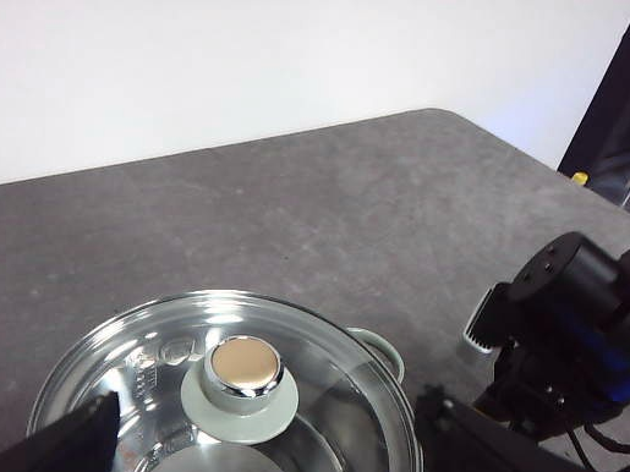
<question>Shift needed to aim at the lid, excluding any forward motion? A rough figure will do.</question>
<answer>left: 2 mm / down: 220 mm</answer>
<question>Along the gripper's forward direction, how far do the fingertips have left to the lid? A rough figure will do.</question>
<answer>265 mm</answer>
